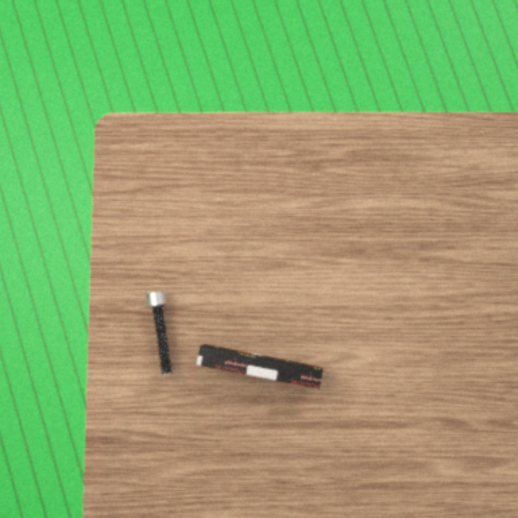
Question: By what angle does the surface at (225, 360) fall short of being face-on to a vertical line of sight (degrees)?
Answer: Approximately 0°.

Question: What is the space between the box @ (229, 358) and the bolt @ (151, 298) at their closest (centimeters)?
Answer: Approximately 2.1 cm.

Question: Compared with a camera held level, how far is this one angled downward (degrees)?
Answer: Approximately 84°.

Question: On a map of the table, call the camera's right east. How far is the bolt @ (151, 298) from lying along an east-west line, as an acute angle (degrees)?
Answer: Approximately 81°.

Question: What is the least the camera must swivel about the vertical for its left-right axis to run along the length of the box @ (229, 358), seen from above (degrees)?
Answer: Approximately 11°.

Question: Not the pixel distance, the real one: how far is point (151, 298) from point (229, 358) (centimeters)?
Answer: Approximately 7.5 cm.

